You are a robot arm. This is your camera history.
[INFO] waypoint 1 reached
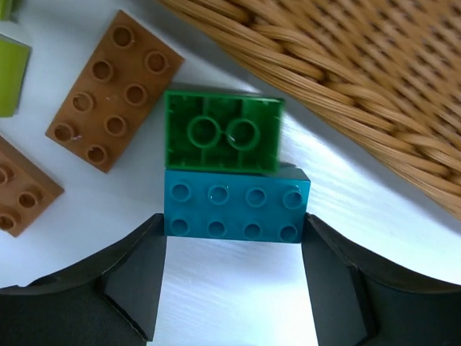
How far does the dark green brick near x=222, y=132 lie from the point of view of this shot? 5 inches.
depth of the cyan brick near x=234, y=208 5 inches.
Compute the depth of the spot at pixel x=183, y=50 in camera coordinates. 5 inches.
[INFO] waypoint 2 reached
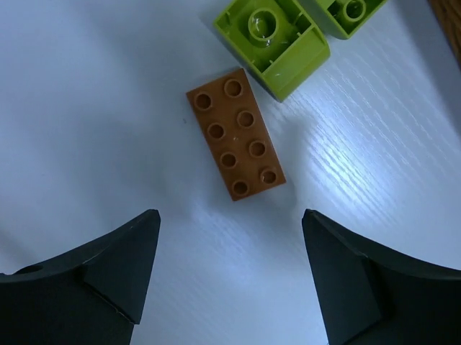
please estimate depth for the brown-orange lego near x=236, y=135 6 inches.
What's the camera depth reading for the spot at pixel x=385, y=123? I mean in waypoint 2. 6 inches.
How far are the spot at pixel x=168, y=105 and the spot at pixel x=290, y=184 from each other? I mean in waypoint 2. 3 inches.
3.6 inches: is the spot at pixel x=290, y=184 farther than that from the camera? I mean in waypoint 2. Yes.
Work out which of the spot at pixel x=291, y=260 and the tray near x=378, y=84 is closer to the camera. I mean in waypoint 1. The tray near x=378, y=84.
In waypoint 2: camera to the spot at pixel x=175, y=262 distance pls 7 inches.
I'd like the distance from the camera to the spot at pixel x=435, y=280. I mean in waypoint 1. 3 inches.
